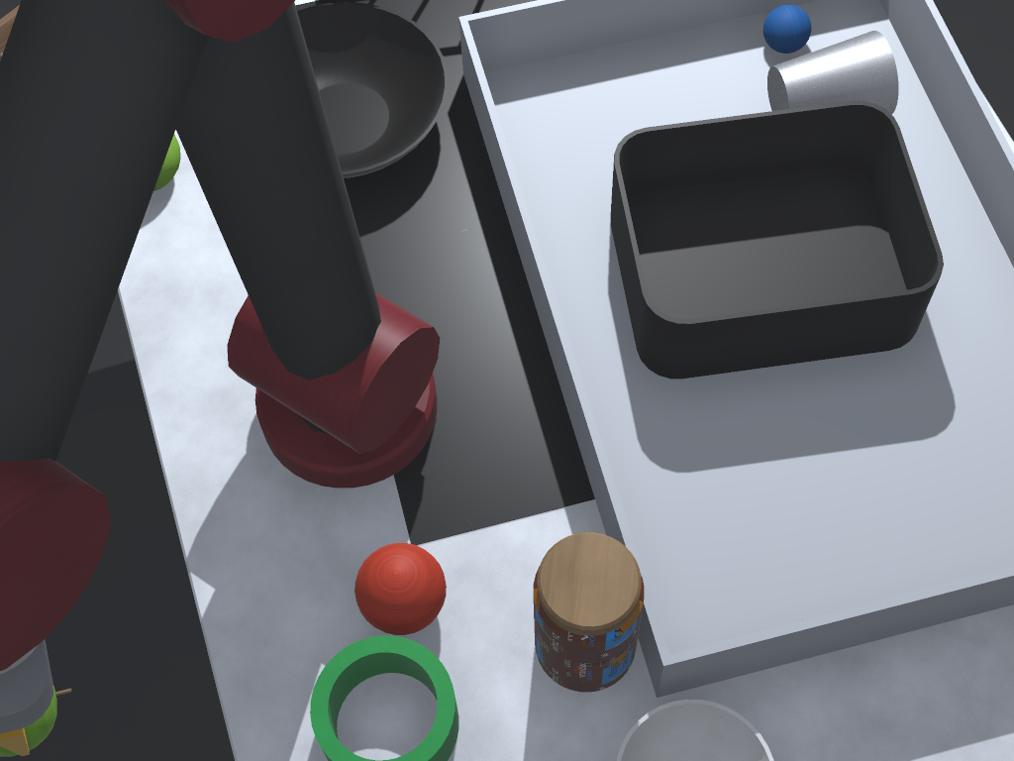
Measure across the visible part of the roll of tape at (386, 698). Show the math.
Physical size ≈ 10.0 cm
Edge pixels: (311, 698), (455, 698)
Apparent size = 455 − 311 = 144 px
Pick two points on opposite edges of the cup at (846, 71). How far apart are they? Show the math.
Physical size ≈ 10.6 cm
Edge pixels: (770, 69), (896, 73)
Apparent size = √((896 − 770)² + (73 − 69)²) = 126 px
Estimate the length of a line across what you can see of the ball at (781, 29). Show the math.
Physical size ≈ 4.1 cm
Edge pixels: (763, 29), (810, 29)
Apparent size = 810 − 763 = 47 px
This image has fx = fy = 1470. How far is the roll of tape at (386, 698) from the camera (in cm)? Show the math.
Depth = focal length × physical size ÷ apparent size = 1470 × 10.0 ÷ 144 = 102.1 cm
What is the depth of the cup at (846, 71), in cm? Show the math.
Depth = focal length × physical size ÷ apparent size = 1470 × 10.6 ÷ 126 = 123.7 cm
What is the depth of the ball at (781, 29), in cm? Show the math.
Depth = focal length × physical size ÷ apparent size = 1470 × 4.1 ÷ 47 = 128.2 cm
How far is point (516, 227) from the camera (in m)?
1.222
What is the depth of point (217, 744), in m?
1.994
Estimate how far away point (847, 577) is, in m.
1.096
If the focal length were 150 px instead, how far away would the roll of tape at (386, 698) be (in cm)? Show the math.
Depth = focal length × physical size ÷ apparent size = 150 × 10.0 ÷ 144 = 10.4 cm
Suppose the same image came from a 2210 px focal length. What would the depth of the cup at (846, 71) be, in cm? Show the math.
Depth = focal length × physical size ÷ apparent size = 2210 × 10.6 ÷ 126 = 185.9 cm
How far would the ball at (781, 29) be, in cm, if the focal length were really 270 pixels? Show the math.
Depth = focal length × physical size ÷ apparent size = 270 × 4.1 ÷ 47 = 23.6 cm
